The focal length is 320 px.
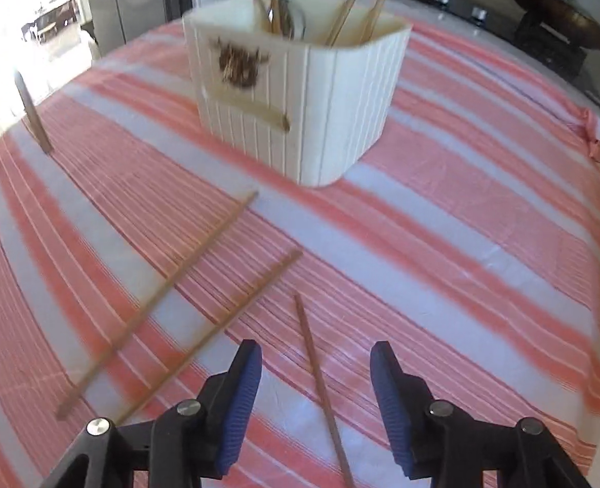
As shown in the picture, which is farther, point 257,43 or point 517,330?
point 517,330

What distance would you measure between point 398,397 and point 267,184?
0.204 m

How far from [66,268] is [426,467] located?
0.894 ft

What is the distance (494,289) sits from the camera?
0.210 metres

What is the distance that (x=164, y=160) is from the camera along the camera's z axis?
0.269 m

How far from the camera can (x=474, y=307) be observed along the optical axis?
203 mm

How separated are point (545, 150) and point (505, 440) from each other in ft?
1.406

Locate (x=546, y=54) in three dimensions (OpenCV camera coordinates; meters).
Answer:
(0.548, -0.448, 0.449)

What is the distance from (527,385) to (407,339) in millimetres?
107

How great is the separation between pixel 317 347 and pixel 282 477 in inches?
3.36

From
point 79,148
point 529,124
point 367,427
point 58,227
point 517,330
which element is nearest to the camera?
point 367,427

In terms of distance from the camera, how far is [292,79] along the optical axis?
7.01 inches

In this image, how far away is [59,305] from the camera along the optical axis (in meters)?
0.191

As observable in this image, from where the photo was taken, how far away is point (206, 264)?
21.6cm

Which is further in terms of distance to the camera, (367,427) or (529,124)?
(529,124)

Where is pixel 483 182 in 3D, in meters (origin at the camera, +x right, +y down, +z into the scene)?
(0.179, -0.064, 0.269)

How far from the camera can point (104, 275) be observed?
207 millimetres

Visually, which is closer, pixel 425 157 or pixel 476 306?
pixel 476 306

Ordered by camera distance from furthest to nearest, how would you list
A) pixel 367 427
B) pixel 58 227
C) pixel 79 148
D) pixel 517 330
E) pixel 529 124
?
1. pixel 529 124
2. pixel 79 148
3. pixel 58 227
4. pixel 517 330
5. pixel 367 427

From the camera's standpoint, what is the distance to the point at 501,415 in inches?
6.31

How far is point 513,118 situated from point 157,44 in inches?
22.70

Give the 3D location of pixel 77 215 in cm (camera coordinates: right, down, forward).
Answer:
(-20.4, -2.9, 23.6)

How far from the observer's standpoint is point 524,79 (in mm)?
377
